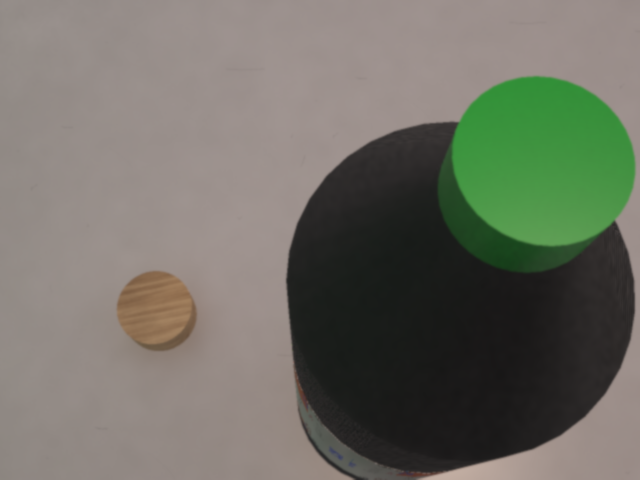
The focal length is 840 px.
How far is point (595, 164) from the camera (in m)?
0.14
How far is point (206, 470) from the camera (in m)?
0.42
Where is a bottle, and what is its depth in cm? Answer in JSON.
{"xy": [464, 284], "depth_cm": 16.0}
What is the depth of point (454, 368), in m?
0.18
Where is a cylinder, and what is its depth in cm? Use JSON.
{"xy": [157, 311], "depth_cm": 42.5}
